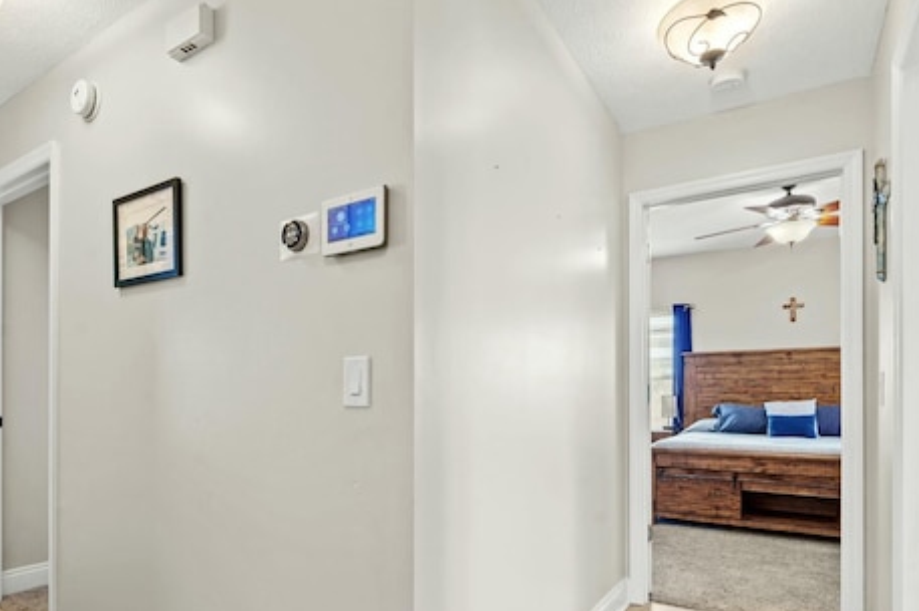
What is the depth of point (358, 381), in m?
1.49
